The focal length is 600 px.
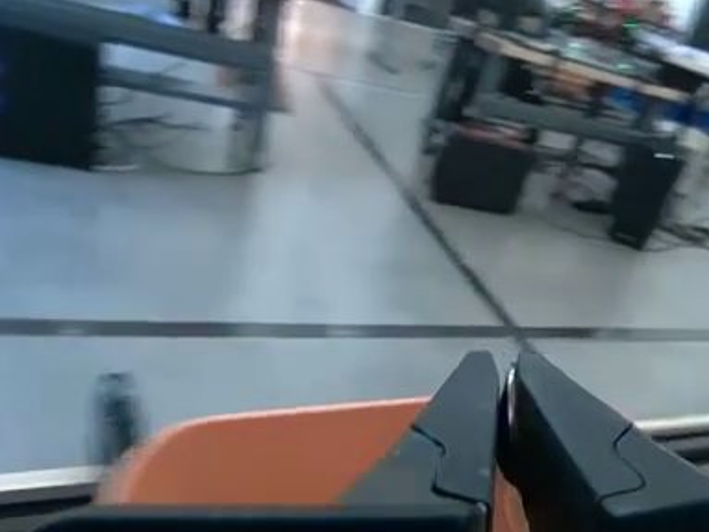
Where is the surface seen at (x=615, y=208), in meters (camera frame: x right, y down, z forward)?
(1.562, -0.346, 3.409)

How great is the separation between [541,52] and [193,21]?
1800 millimetres

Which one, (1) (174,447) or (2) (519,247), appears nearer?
(1) (174,447)

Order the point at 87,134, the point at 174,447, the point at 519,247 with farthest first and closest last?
the point at 519,247
the point at 87,134
the point at 174,447

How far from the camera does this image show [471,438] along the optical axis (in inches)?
2.74

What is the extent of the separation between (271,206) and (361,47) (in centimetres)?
305.4

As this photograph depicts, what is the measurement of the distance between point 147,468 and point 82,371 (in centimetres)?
153.4

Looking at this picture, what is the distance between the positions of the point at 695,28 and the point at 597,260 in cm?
181.1

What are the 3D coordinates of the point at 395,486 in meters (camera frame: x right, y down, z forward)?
(0.004, 0.022, 0.060)

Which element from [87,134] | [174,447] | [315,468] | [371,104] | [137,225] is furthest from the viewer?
[371,104]

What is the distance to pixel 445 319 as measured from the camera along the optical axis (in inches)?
86.86

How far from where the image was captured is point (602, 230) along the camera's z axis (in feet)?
11.294

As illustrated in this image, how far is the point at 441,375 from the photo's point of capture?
75.12 inches

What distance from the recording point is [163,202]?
2.486 m

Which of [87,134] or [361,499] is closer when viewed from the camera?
[361,499]

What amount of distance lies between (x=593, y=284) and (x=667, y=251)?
0.996 metres

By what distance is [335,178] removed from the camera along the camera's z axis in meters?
3.167

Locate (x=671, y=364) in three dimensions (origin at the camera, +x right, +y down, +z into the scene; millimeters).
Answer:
(1272, 396, 2243)

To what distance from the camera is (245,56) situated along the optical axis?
111.58 inches

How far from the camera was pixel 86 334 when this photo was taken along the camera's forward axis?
1712 millimetres

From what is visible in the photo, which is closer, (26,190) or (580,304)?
(26,190)

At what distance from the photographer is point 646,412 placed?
1.940 m

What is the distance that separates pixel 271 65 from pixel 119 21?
0.655 meters
